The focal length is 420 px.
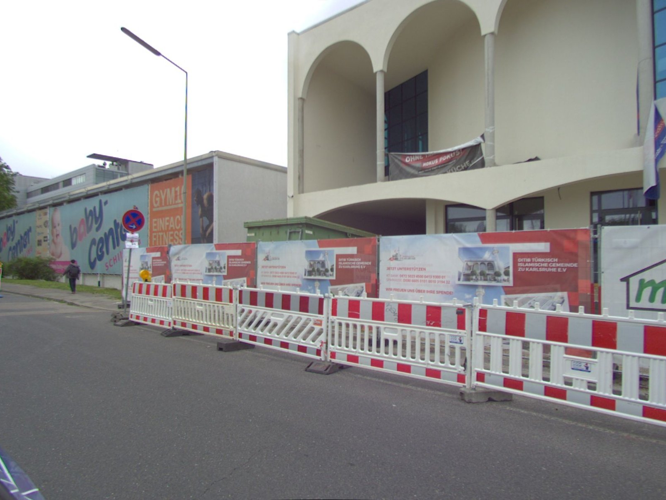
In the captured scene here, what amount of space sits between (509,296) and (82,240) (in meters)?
36.2

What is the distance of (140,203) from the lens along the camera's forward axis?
28113 mm

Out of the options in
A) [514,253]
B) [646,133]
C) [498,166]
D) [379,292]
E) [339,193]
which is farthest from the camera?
[339,193]

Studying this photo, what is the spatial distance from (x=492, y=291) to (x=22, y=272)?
1460 inches

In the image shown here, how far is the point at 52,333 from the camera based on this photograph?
871 centimetres

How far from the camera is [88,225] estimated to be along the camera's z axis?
33214 millimetres

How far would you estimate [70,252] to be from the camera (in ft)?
117

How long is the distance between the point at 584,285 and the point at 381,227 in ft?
61.9

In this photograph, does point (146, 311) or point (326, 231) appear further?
point (326, 231)

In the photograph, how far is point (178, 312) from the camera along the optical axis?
8.56 meters

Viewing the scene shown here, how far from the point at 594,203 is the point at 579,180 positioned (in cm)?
158

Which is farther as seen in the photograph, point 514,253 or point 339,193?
point 339,193

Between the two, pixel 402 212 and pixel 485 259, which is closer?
pixel 485 259

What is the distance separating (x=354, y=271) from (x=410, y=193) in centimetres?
802

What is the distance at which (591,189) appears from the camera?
13322 millimetres

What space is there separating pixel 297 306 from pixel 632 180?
1169 centimetres

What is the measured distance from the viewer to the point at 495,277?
20.9 ft

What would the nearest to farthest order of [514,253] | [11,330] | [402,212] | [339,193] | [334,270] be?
1. [514,253]
2. [334,270]
3. [11,330]
4. [339,193]
5. [402,212]

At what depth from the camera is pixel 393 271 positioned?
7.57 meters

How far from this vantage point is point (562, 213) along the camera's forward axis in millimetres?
13722

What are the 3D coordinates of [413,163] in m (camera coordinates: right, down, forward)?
(2.98, -3.12, 15.49)

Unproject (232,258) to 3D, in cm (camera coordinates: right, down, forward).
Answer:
(-252, 22, 1040)

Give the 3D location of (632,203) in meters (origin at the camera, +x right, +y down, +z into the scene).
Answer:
(9.10, -1.38, 12.76)
